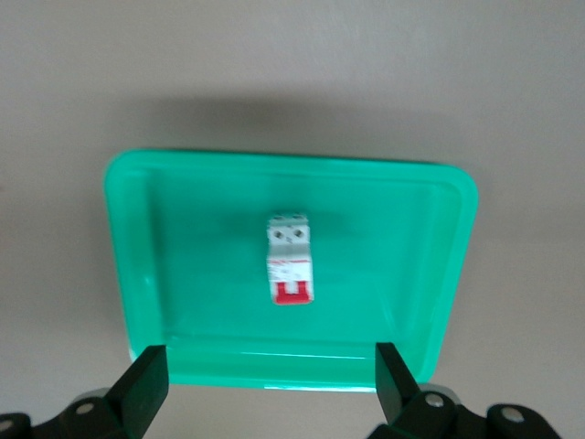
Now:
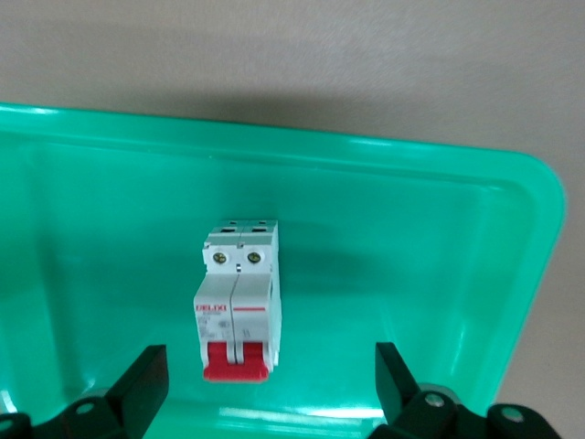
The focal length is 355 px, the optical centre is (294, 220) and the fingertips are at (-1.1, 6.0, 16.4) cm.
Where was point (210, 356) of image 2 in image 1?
[278, 290]
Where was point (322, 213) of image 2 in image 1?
[335, 205]
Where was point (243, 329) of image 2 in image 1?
[296, 273]
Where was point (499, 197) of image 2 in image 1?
[442, 190]
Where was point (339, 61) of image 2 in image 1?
[342, 114]
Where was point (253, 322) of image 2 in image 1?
[302, 269]
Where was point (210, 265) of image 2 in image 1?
[271, 238]
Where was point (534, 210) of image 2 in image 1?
[461, 199]
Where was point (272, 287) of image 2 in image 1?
[309, 251]
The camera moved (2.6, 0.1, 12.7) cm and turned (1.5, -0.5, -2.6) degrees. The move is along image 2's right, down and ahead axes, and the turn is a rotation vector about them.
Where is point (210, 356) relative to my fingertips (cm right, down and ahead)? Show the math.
Same point in image 1: (278, 290)
Lens distortion: small
With the camera's turn undone = (278, 290) rotated by (-1.5, 0.5, 2.6) degrees = (278, 299)
Parallax in x = 278 − 210 = 68 px
Pixels from centre = 278 − 294 = -16 px
Depth = (focal length × move right − pixels from centre × move ahead) / parallax = (355 × 2.6 − (-16) × 12.7) / 68 = (923 − (-203.2)) / 68 = 1126.2 / 68 = 16.6 cm
Right of the camera = (x − centre x) × depth / focal length = (210 − 294) × 16.6 / 355 = -3.9 cm
Down from the camera = (y − centre y) × depth / focal length = (356 − 220) × 16.6 / 355 = 6.4 cm
Offset = (right, down, depth) − fingertips = (-3.9, 6.4, 16.6) − (-1.1, 6.0, 16.4) = (-2.8, 0.4, 0.2) cm
Between the fingers? maybe
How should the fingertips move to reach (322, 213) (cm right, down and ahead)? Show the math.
Same point in image 1: (335, 205)
Lens distortion: small
With the camera's turn undone = (335, 205) rotated by (-1.5, 0.5, 2.6) degrees = (339, 216)
Parallax in x = 339 − 322 = 17 px
Pixels from centre = 339 − 294 = 45 px
Depth = (focal length × move right − pixels from centre × move ahead) / parallax = (355 × 2.6 − 45 × 12.7) / 17 = (923 − 571.5) / 17 = 351.5 / 17 = 20.7 cm
Right of the camera = (x − centre x) × depth / focal length = (322 − 294) × 20.7 / 355 = 1.6 cm
Down from the camera = (y − centre y) × depth / focal length = (213 − 220) × 20.7 / 355 = -0.4 cm
Offset = (right, down, depth) − fingertips = (1.6, -0.4, 20.7) − (-1.1, 6.0, 16.4) = (2.7, -6.4, 4.3) cm
Between the fingers? no
